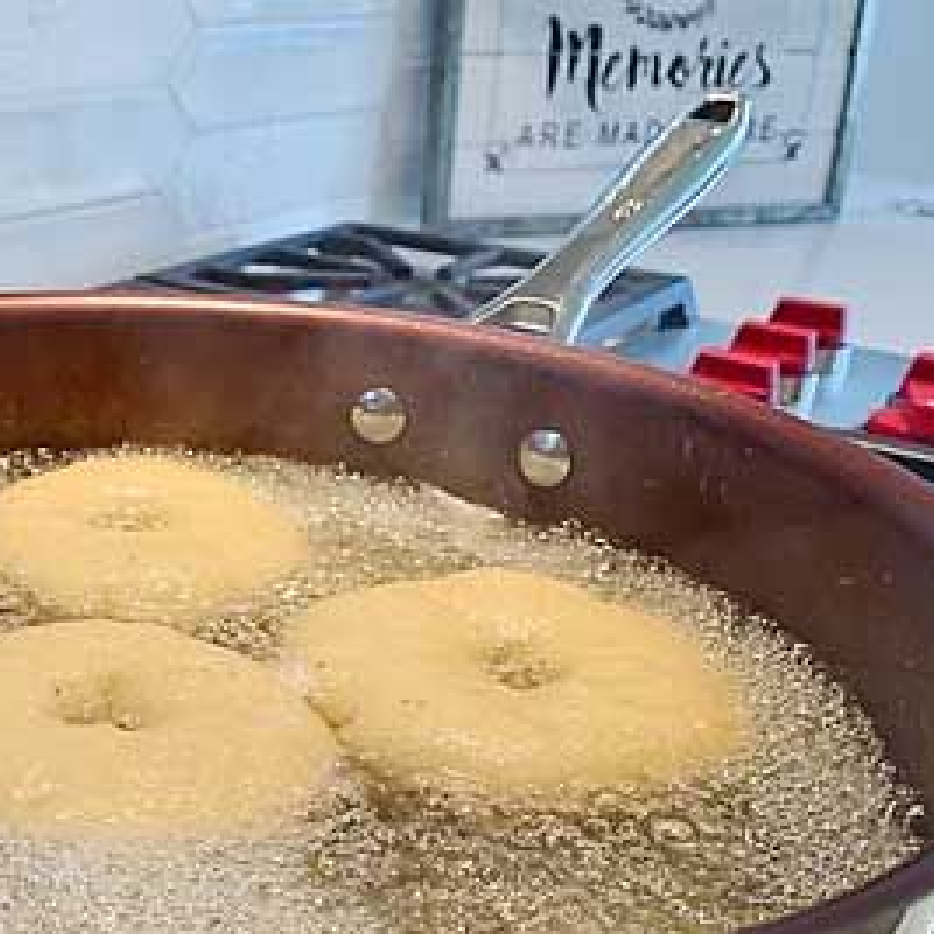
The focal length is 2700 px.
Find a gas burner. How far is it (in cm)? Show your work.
Position in the image: (421, 274)
Opposite edges: (148, 274), (694, 302)
Apparent size = √((694 − 148)² + (302 − 274)²) = 547 px
Physical size ≈ 22.1 cm
Distance from the camera = focal length × physical size ÷ apparent size = 2700 × 22.1 ÷ 547 = 109.1 cm
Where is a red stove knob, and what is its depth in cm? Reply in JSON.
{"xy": [921, 421], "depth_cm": 95.3}
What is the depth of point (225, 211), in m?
1.152
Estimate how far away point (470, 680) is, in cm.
74.9
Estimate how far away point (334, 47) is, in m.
1.168
